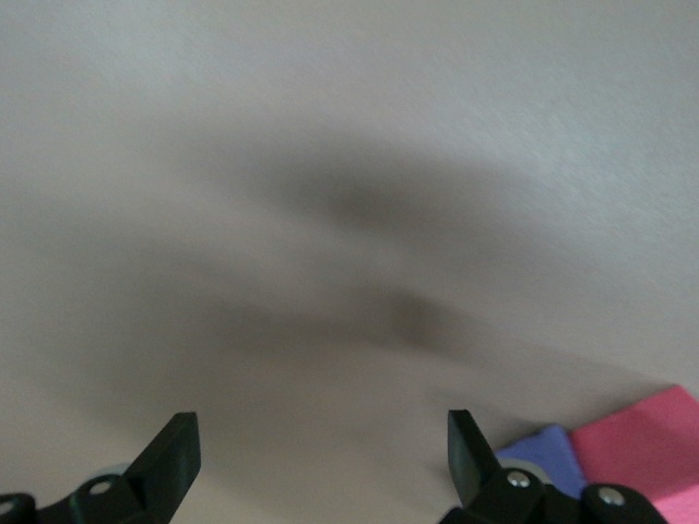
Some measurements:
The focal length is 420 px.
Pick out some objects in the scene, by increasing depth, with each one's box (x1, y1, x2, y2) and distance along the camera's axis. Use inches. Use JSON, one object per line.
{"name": "pink block", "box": [570, 386, 699, 524], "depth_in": 7.4}
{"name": "blue block", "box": [496, 425, 588, 499], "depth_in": 8.4}

